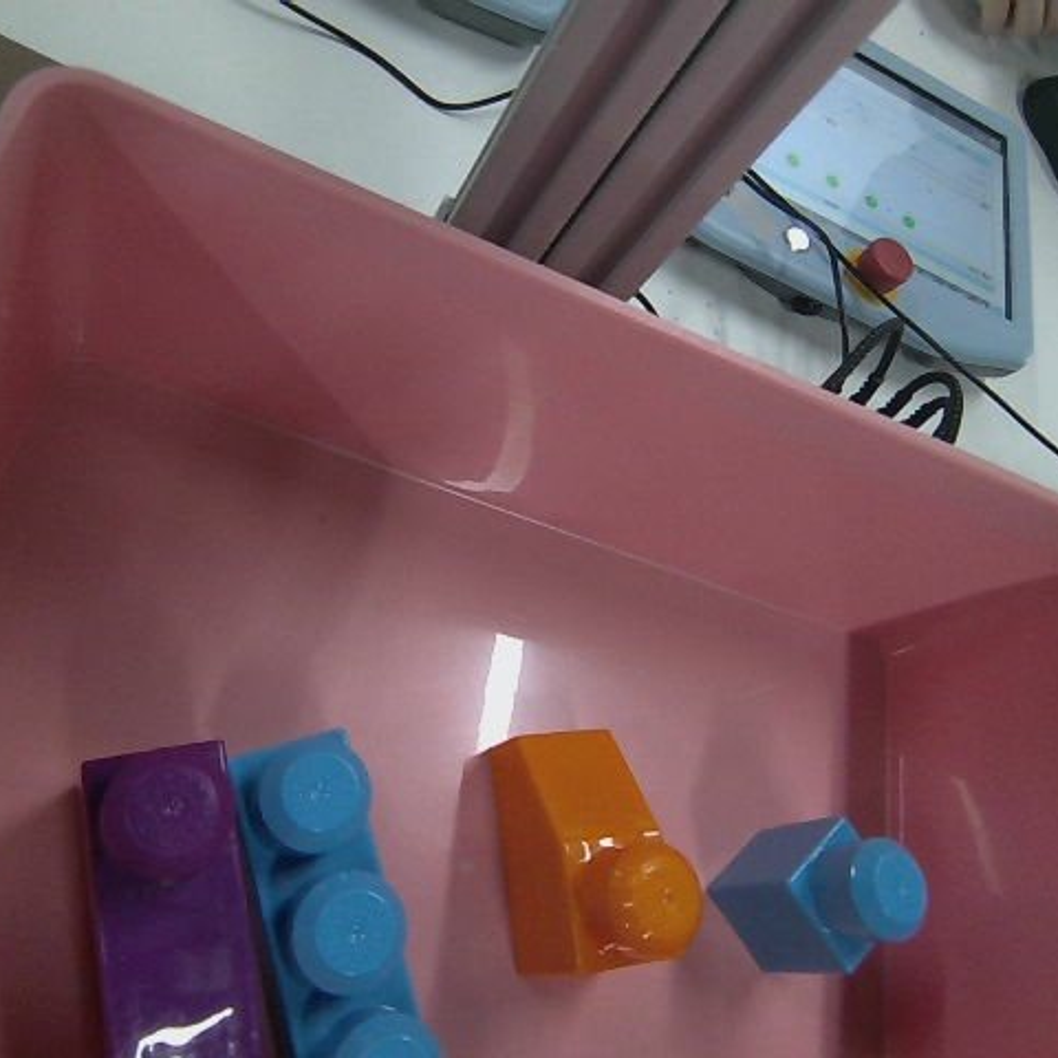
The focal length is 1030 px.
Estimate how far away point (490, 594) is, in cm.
32.3
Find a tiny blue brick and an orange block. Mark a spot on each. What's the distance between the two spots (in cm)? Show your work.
Tiny blue brick: pixel (329, 913), depth ≈ 23.3 cm
Orange block: pixel (605, 898), depth ≈ 25.0 cm
Difference in the image plane ≈ 6.4 cm
Depth difference = 25.0 - 23.3 = 1.7 cm
Straight-line distance = √(difference in the image plane² + depth difference²) = √(6.4² + 1.7²) = 6.6 cm
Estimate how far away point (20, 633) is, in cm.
26.3
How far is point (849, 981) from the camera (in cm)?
32.5
